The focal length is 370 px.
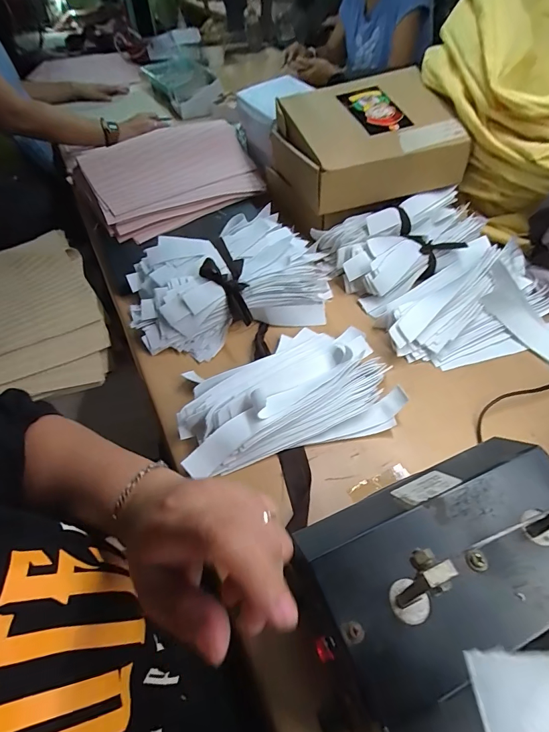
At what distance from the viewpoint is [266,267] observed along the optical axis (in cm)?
54.3

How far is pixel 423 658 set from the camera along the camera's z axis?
0.194 meters

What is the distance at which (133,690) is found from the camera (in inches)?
8.21

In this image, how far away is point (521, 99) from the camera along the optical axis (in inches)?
19.76

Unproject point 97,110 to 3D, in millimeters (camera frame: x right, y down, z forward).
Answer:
(-533, -770, 1126)

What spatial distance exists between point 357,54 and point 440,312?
1198 millimetres

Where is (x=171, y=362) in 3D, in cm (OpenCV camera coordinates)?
(-14.8, -0.5, 53.6)

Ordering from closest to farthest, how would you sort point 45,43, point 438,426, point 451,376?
point 438,426
point 451,376
point 45,43

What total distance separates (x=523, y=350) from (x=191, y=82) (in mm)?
1208

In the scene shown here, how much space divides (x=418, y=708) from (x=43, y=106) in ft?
3.762

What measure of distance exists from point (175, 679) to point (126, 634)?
5.3 centimetres

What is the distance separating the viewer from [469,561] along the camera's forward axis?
21.9cm

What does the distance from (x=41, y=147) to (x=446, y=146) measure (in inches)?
35.13

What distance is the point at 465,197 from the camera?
25.34 inches

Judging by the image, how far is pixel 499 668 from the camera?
0.453 feet

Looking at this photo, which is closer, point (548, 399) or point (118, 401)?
point (548, 399)

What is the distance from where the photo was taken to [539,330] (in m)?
0.522

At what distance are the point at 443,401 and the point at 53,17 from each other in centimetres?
268.0

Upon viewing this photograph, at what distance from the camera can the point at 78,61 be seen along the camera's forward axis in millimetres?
1403

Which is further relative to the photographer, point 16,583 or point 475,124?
point 475,124

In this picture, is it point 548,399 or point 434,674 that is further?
point 548,399

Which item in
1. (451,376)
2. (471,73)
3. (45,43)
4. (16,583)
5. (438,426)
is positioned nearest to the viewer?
(16,583)

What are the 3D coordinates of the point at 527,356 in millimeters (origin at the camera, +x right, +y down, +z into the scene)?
(337, -12, 499)
